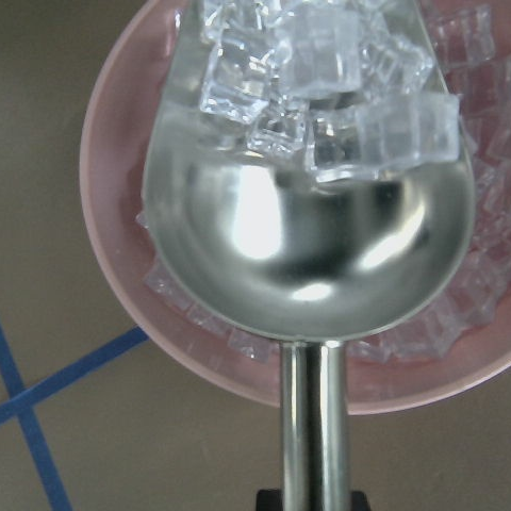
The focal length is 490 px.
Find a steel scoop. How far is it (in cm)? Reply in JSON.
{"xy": [312, 266], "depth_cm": 14.8}
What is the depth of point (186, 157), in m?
0.153
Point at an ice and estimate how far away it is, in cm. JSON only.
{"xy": [316, 37], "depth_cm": 15.5}
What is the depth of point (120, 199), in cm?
21.9
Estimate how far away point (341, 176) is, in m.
0.148
